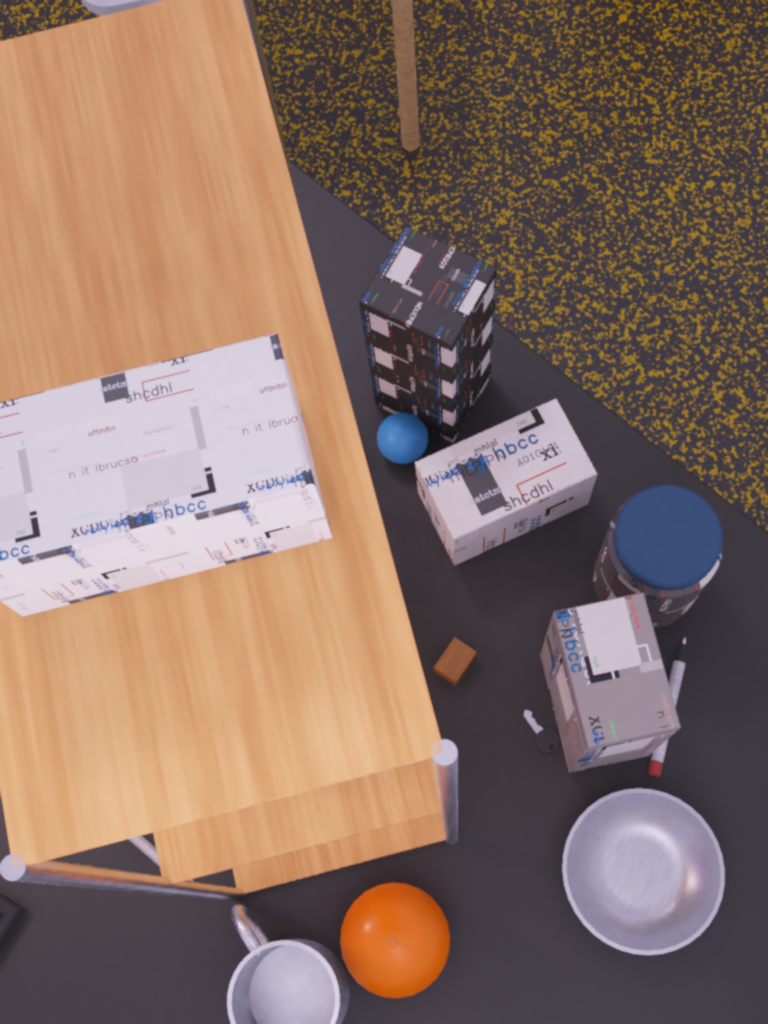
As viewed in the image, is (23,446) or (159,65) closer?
(23,446)

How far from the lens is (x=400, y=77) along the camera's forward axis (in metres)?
1.88

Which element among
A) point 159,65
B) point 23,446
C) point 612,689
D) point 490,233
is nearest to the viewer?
point 23,446

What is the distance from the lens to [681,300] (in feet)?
6.40

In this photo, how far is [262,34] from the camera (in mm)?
2138

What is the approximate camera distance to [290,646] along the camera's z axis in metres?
0.51

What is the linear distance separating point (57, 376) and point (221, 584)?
0.390 feet

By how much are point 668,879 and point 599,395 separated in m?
1.04

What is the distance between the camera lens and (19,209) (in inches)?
22.85

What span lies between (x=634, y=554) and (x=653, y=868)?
0.25m

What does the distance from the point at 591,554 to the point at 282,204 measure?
1.863ft

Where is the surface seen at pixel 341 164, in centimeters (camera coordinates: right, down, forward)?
(-6.7, -55.1, 205.5)

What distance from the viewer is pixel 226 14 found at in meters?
0.61

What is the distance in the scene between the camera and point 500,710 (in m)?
1.03

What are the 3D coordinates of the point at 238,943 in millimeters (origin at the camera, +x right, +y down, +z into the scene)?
(-111, 331, 993)

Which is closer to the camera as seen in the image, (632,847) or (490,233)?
(632,847)

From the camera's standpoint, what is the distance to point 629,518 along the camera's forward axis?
941mm
